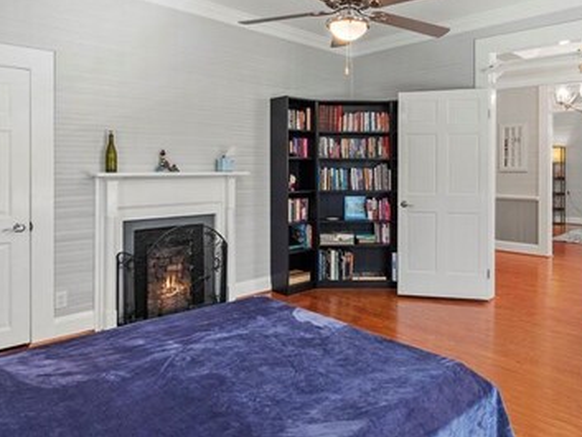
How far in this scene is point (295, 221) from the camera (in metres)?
5.08

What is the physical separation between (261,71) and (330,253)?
6.82 ft

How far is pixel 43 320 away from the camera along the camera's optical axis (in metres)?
3.74

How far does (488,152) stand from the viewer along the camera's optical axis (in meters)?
4.33

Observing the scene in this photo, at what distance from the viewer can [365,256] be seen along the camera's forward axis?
17.4ft

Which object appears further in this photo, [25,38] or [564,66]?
[564,66]

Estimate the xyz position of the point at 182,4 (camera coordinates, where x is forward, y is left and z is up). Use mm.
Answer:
(4169, 954, 1930)

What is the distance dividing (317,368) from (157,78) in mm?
3141

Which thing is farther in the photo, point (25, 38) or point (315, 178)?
point (315, 178)

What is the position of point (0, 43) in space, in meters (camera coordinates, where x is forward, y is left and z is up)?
(3.39, 1.98, 1.23)

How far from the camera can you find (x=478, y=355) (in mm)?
3261

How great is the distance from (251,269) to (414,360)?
10.3 ft

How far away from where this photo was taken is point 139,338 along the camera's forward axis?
7.50ft

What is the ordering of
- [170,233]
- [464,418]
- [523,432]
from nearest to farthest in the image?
1. [464,418]
2. [523,432]
3. [170,233]

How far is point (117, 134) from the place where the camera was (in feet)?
13.0

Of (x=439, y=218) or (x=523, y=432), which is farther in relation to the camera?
(x=439, y=218)

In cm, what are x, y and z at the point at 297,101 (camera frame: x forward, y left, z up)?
(496, -9, 127)

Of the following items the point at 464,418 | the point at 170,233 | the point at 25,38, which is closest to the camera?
the point at 464,418

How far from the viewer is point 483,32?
4.33m

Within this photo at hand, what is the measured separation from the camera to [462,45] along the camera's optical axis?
454 centimetres

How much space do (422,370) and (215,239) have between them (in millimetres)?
2965

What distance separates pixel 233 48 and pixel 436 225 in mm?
2691

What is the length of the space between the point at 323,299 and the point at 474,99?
2.47 m
